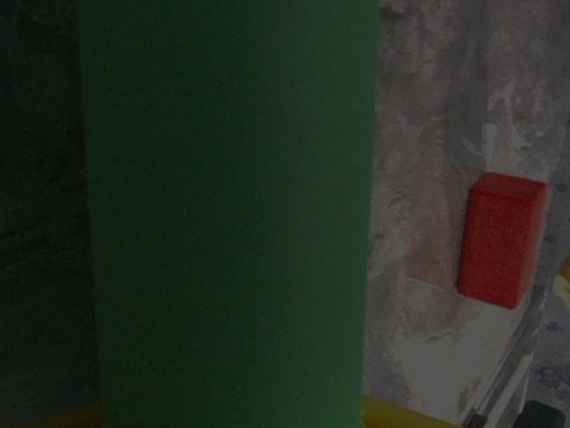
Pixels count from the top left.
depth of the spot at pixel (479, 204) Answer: 31.8 centimeters
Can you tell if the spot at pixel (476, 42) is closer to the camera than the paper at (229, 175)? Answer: no
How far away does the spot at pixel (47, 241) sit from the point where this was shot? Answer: 10.2 centimeters
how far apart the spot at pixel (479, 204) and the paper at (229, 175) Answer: 29.0 centimeters
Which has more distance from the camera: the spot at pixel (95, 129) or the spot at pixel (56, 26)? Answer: the spot at pixel (56, 26)
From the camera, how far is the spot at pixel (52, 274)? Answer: 10.4 centimeters
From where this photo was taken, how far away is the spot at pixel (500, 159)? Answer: 35.8 centimeters
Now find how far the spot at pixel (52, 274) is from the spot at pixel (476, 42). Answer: 22.2 centimeters
